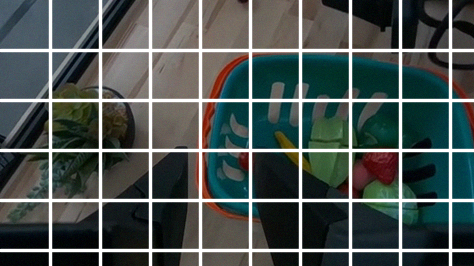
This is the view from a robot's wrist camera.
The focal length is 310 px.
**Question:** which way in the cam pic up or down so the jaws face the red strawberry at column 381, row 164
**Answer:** down

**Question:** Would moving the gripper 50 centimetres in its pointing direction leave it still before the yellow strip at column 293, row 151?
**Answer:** No.

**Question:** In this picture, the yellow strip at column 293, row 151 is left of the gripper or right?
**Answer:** right

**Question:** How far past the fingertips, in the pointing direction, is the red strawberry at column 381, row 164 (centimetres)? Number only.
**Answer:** 16.2

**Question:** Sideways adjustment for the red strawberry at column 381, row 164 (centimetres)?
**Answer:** right by 16.6

